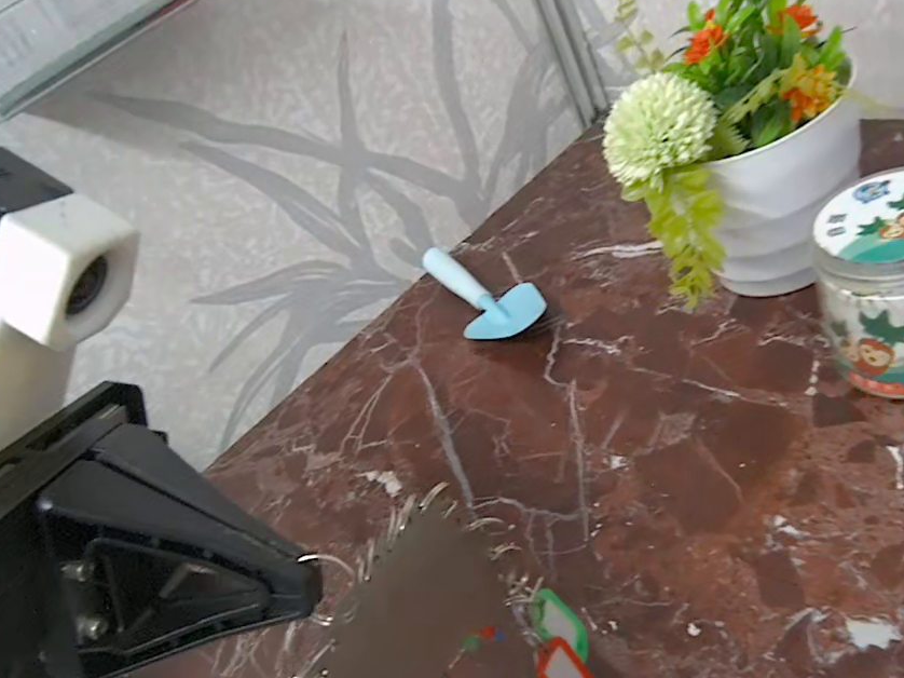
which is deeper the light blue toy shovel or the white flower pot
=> The light blue toy shovel is farther.
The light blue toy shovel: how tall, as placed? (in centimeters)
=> Its top is 2.1 centimeters up.
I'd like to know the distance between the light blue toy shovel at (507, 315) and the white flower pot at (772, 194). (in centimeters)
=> 24.9 centimeters
